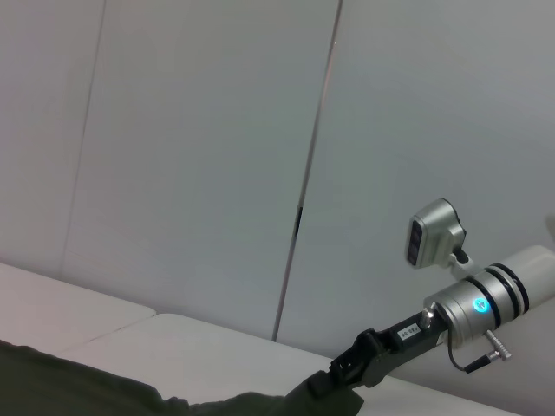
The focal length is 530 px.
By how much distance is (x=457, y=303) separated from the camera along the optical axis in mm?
504

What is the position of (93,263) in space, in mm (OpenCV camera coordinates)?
(-300, 88, 893)

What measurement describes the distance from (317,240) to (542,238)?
0.975 ft

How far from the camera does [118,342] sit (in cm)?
66.9

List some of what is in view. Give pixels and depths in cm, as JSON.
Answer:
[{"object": "grey panelled wall", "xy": [218, 130], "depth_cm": 82.3}, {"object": "shirt", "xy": [52, 385], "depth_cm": 50.9}]

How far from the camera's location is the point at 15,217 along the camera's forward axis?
3.061 ft

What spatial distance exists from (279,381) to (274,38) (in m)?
0.489

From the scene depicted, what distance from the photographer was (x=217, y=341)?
2.445 feet

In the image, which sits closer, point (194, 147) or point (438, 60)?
point (438, 60)

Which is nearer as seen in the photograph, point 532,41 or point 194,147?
point 532,41

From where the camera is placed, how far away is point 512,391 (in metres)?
0.712

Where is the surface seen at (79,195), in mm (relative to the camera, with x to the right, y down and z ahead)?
(-325, -28, 898)

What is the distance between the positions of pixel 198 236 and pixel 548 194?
1.643 ft

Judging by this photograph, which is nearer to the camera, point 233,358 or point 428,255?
point 428,255

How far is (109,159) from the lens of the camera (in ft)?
2.888

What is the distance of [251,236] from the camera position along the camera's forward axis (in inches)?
31.91

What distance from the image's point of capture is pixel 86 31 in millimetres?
886
